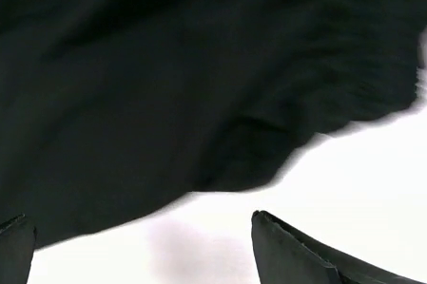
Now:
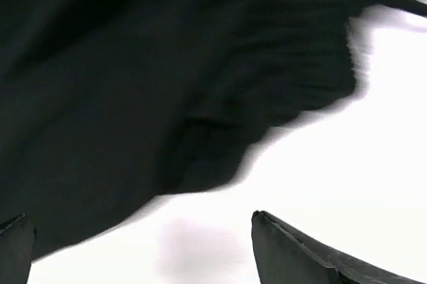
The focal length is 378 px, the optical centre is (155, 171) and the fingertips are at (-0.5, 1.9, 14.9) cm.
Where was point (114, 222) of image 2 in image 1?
[137, 215]
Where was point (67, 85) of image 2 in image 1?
[108, 72]
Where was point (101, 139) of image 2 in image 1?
[136, 130]
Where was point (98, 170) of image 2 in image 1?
[129, 162]
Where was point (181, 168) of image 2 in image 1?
[218, 167]
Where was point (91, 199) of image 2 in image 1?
[117, 190]
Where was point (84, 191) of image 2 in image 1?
[110, 181]
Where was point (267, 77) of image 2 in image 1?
[329, 82]
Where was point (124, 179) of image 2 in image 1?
[155, 173]
